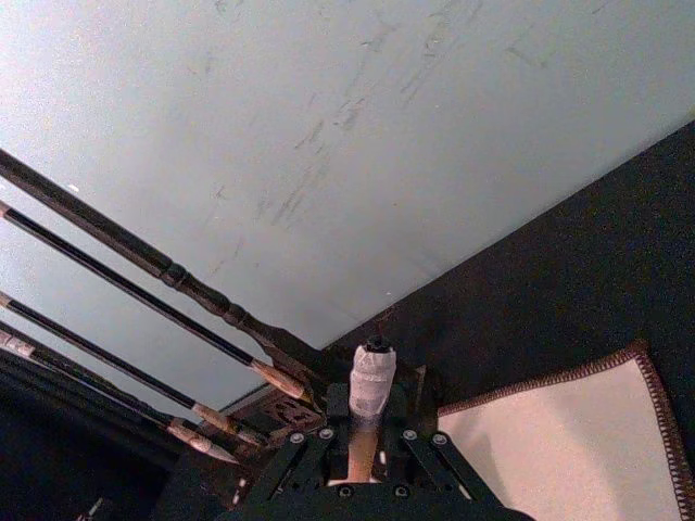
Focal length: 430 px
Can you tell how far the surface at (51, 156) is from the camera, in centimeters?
Depth: 45.8 cm.
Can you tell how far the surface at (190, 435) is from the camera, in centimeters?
Depth: 40.7 cm.
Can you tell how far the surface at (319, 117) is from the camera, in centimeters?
Depth: 34.3 cm.
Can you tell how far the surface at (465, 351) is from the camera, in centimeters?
Depth: 32.2 cm.
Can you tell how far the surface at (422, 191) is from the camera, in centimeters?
Depth: 36.7 cm.
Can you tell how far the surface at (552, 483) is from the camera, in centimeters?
Depth: 20.7 cm.
